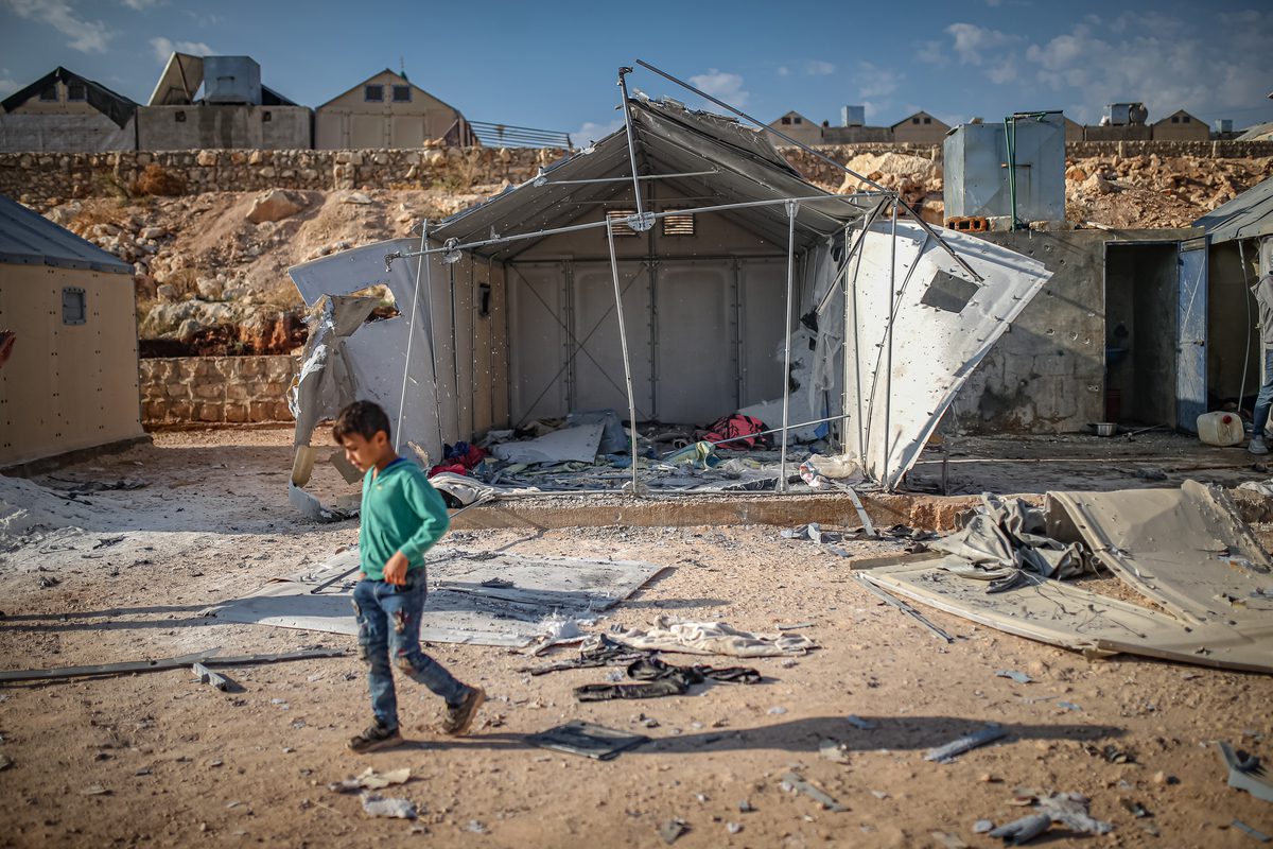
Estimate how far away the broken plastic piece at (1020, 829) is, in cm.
275.4
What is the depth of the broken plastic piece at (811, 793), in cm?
301.6
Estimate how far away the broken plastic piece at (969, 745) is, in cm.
331.1
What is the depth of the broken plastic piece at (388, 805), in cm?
298.4
